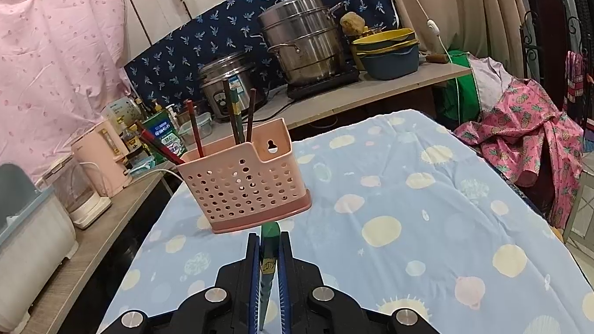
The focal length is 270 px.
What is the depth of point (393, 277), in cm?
26.5
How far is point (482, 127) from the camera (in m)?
0.711
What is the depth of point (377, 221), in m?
0.347
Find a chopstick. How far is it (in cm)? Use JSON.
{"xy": [197, 139], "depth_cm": 41.8}
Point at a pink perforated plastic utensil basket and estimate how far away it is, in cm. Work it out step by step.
Position in the image: (248, 184)
Opposite edges: (195, 198), (296, 162)
Span in pixels = sqrt((296 - 195)^2 + (198 - 162)^2) = 107 px
True span: about 17.9 cm
Distance from the camera = focal length * true span / span in pixels = 270 * 17.9 / 107 = 45.2 cm
